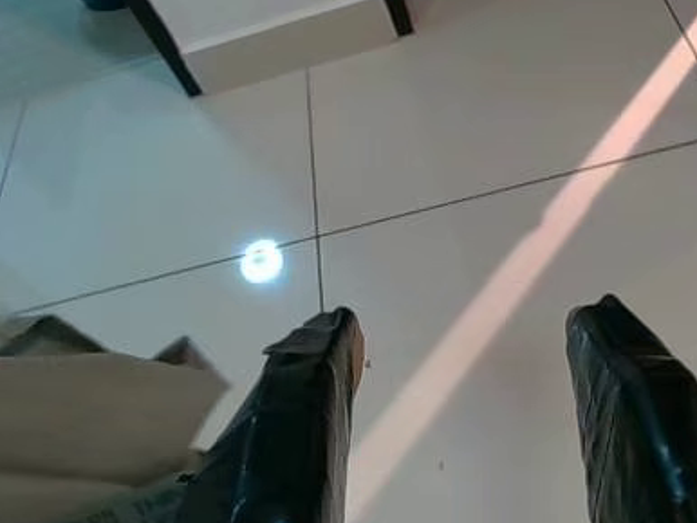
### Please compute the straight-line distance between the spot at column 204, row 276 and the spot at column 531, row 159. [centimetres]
Roughly 47.0 cm

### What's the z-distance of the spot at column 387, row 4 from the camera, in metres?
Roughly 1.105 m

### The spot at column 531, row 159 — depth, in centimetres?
Roughly 96.5 cm

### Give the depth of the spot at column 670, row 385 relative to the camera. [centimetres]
Roughly 7.5 cm

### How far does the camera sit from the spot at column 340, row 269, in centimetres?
Roughly 96.5 cm

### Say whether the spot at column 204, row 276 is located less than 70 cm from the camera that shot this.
No

